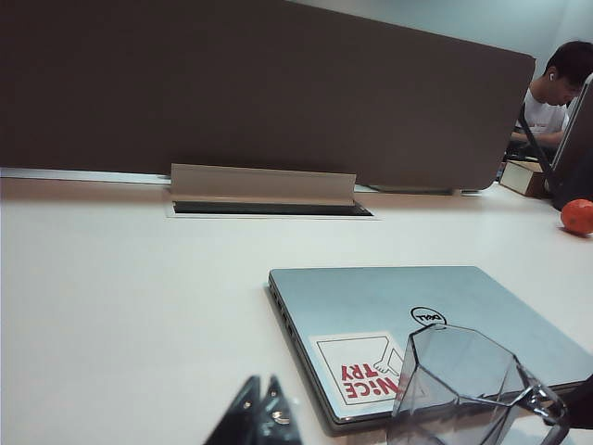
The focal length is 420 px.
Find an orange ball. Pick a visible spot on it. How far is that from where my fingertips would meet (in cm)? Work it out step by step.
Where the fingertips would meet: pixel (263, 392), depth ≈ 9.5 cm
Orange ball: pixel (578, 215), depth ≈ 90.2 cm
Forward = object depth − fingertip depth = 90.2 − 9.5 = 80.7 cm
Right of the fingertips ≈ 59.4 cm
Down from the fingertips ≈ -5.5 cm
Distance = √(forward² + right² + down²) = √(80.7² + 59.4² + (-5.5)²) = 100.4 cm
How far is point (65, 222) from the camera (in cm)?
58.7
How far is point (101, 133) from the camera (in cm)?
70.0
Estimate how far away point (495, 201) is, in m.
1.067
